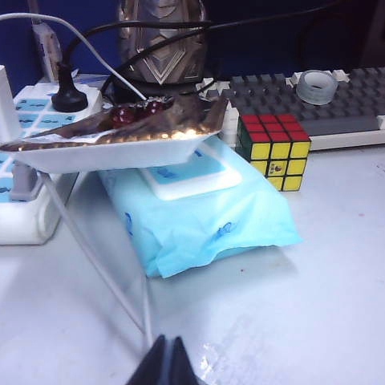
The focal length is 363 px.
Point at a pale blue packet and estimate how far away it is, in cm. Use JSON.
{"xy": [199, 212], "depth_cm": 25.0}
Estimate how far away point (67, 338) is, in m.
0.226
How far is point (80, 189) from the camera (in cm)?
34.6
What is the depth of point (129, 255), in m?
0.281
